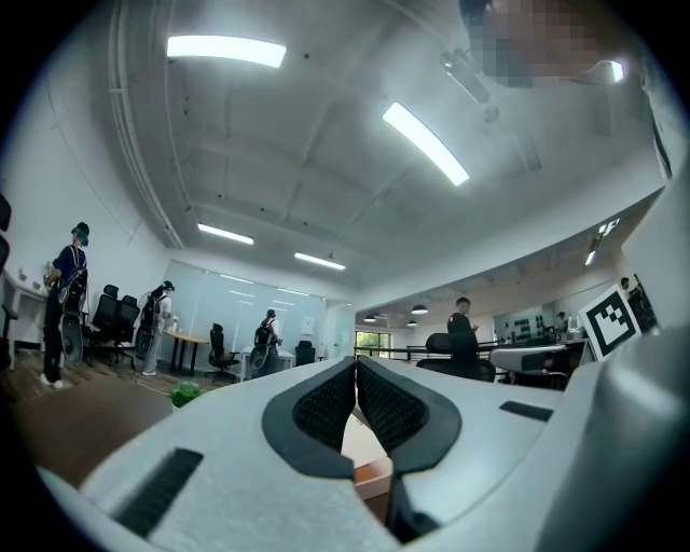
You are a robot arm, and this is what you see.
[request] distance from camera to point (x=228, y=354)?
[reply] 2.69 m
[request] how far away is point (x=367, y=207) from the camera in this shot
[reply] 3.25 m
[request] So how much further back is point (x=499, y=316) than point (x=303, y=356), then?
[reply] 2.76 m
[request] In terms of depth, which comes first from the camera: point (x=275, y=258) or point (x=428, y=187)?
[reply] point (x=428, y=187)
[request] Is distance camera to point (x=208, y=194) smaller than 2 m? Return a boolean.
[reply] false
